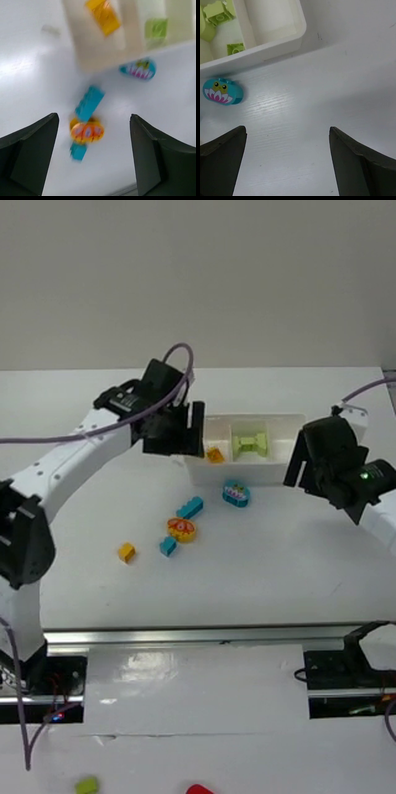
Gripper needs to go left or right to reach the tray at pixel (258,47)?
left
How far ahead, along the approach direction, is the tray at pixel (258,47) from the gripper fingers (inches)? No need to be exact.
5
